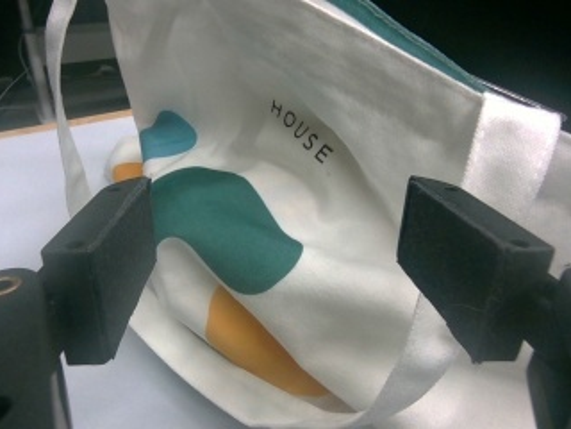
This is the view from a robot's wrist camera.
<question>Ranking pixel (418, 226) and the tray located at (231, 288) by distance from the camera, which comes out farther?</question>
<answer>not in frame</answer>
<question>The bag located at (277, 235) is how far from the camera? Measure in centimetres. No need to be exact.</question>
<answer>19</answer>
